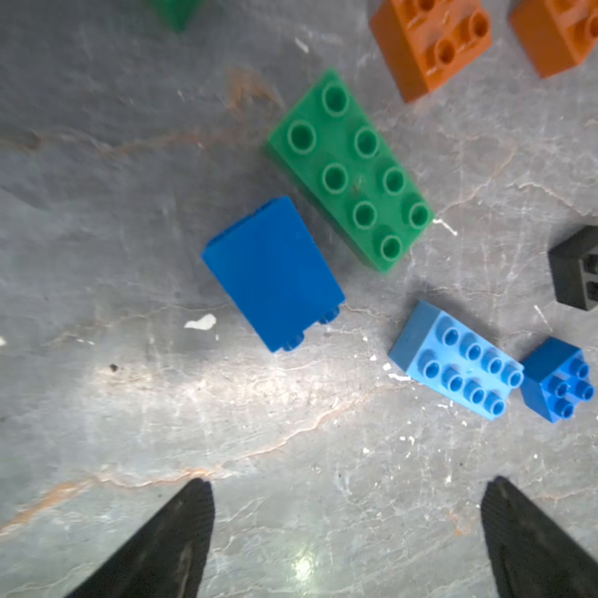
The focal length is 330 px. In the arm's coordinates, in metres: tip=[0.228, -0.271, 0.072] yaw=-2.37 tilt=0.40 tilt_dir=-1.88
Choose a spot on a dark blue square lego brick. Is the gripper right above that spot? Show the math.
Dark blue square lego brick: at (555, 387)
Spot straight below the gripper: (295, 379)
Offset right in the image: about 0.135 m
Offset up in the image: about -0.017 m
Image right, in the arm's axes = (cos(yaw), sin(yaw)) = (cos(-2.37), sin(-2.37)) = (-0.717, -0.697)
Image up, in the arm's axes = (-sin(yaw), cos(yaw)) = (0.697, -0.717)
Move = offset right * image right + offset up * image up = 0.135 * (-0.717, -0.697) + (-0.017) * (0.697, -0.717) = (-0.109, -0.082) m
Goal = tip + move = (0.228, -0.271) + (-0.109, -0.082) = (0.119, -0.353) m
Length of the move = sqrt((-0.109)^2 + (-0.082)^2) = 0.136 m
Lined up (within 0.02 m)? 0.136 >= 0.02, so no
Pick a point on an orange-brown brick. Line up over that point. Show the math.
Orange-brown brick: at (559, 28)
Spot straight below the gripper: (295, 379)
Offset right in the image: about 0.107 m
Offset up in the image: about 0.136 m
Image right, in the arm's axes = (cos(yaw), sin(yaw)) = (cos(-2.37), sin(-2.37)) = (-0.717, -0.697)
Image up, in the arm's axes = (-sin(yaw), cos(yaw)) = (0.697, -0.717)
Move = offset right * image right + offset up * image up = 0.107 * (-0.717, -0.697) + 0.136 * (0.697, -0.717) = (0.018, -0.172) m
Goal = tip + move = (0.228, -0.271) + (0.018, -0.172) = (0.246, -0.443) m
Length of the move = sqrt(0.018^2 + (-0.172)^2) = 0.173 m
Lined up before the move (within 0.02 m)? 0.173 >= 0.02, so no
